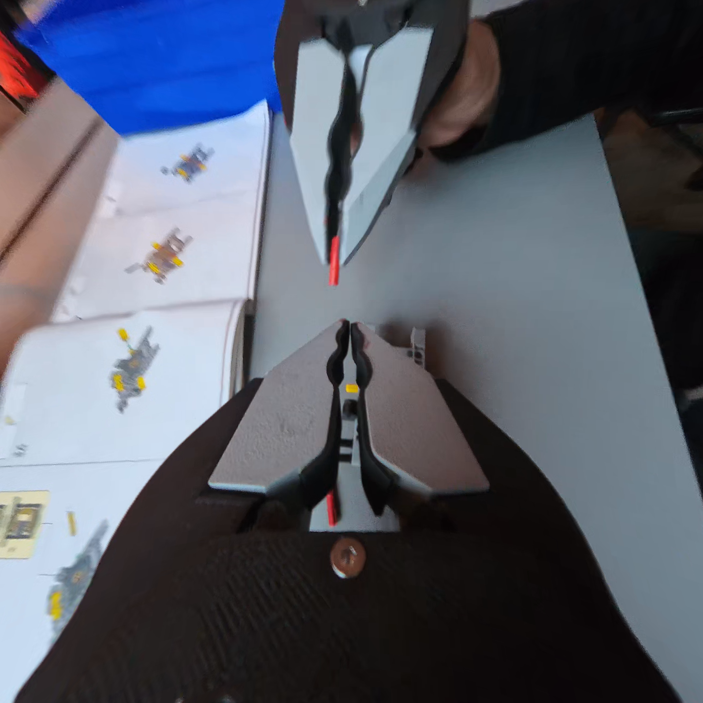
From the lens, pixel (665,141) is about 106.5 cm away.
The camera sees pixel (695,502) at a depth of 14.4 cm.
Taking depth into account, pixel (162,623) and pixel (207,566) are 0.8 cm apart.
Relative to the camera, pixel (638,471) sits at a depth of 15.3 cm.
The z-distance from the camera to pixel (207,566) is 4.9 cm.
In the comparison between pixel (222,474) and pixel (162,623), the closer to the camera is pixel (162,623).
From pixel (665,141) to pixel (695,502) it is 157.4 cm.
